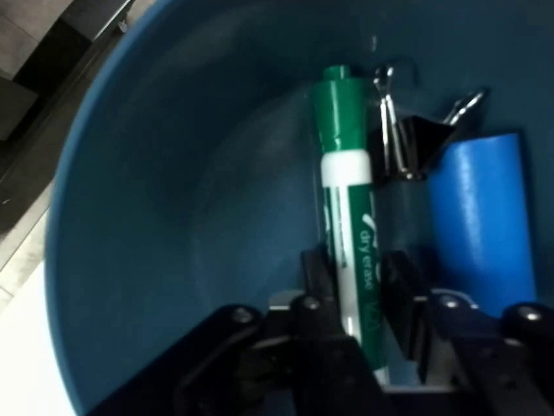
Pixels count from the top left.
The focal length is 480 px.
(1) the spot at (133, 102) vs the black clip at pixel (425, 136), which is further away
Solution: black clip at pixel (425, 136)
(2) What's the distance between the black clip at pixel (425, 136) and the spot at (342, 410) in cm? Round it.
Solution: 11
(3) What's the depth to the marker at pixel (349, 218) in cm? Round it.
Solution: 16
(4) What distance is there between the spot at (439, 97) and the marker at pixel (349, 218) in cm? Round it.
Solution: 5
